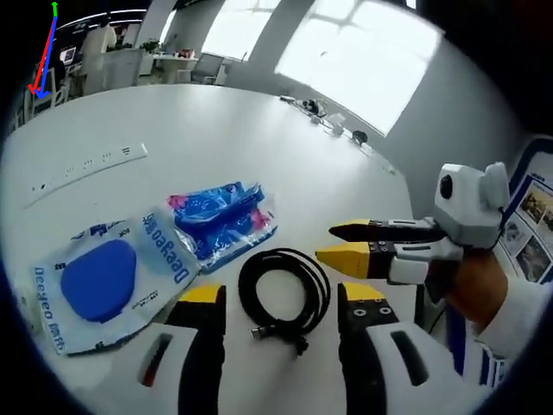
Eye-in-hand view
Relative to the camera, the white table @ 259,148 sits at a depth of 17 in.
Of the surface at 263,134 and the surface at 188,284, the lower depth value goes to the surface at 188,284.
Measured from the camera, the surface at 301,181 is 16 in away.
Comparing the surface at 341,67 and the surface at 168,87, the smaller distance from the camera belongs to the surface at 168,87.
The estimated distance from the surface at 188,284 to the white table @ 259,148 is 14 in.
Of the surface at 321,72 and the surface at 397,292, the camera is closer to the surface at 397,292.
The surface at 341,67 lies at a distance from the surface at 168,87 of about 78 in.
